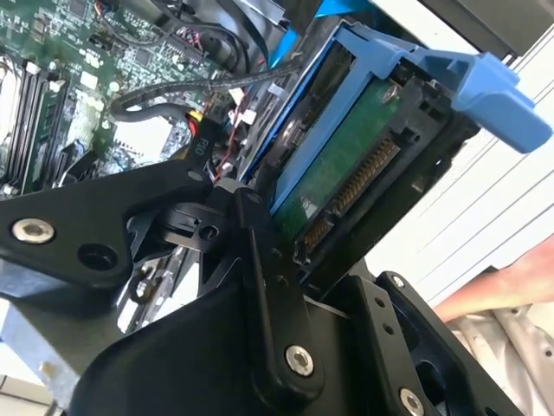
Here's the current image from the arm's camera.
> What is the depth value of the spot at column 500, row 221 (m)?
Roughly 0.400 m.
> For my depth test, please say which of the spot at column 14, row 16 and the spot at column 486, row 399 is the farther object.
the spot at column 14, row 16
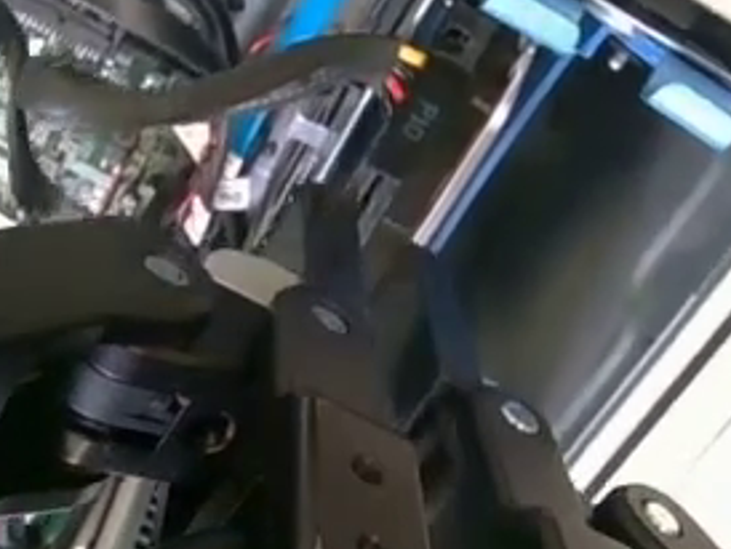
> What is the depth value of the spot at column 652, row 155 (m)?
Roughly 0.245 m.
